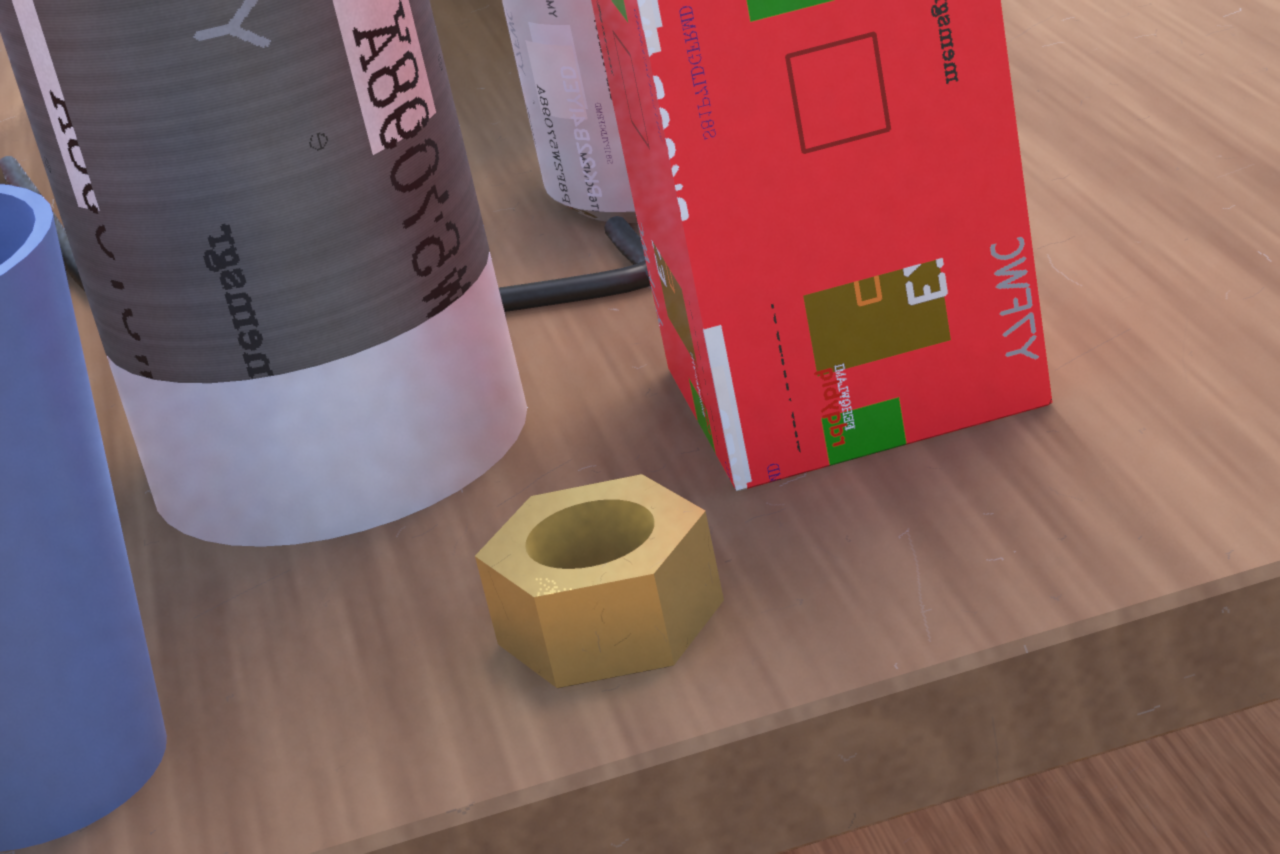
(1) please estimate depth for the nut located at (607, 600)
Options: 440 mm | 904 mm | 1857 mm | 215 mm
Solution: 440 mm
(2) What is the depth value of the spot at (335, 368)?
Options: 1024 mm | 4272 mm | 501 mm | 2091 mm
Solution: 501 mm
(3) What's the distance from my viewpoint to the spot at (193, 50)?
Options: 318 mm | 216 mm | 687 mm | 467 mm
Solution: 467 mm
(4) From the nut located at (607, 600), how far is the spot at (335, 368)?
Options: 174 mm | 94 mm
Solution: 94 mm
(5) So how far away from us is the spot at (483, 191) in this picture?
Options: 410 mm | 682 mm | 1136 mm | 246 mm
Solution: 682 mm
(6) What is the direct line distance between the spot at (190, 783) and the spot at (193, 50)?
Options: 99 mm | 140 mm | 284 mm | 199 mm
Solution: 140 mm
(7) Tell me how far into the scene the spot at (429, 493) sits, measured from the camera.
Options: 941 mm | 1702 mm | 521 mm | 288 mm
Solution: 521 mm
